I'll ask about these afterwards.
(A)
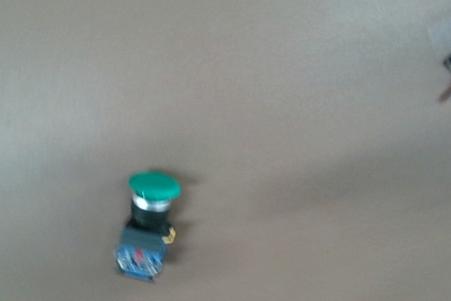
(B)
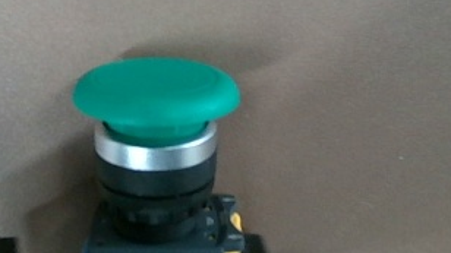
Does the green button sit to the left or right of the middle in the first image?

Left.

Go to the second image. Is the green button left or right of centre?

Left.

